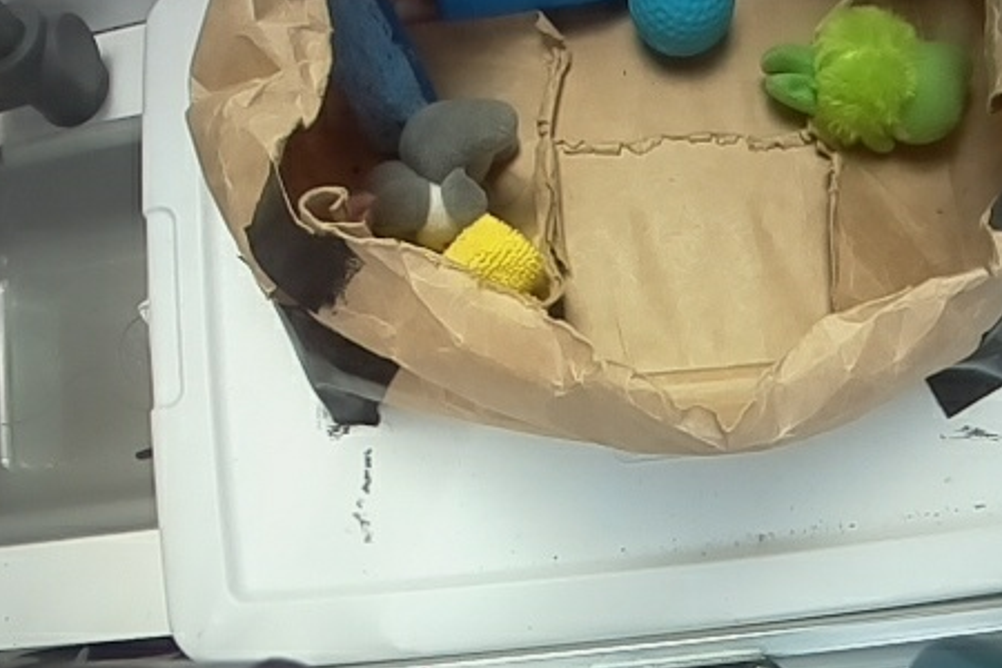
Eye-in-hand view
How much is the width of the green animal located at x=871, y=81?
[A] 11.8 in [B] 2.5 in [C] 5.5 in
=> B
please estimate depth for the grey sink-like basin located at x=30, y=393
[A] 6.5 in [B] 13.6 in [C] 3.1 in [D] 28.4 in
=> B
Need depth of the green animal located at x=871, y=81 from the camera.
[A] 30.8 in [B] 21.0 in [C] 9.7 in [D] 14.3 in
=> C
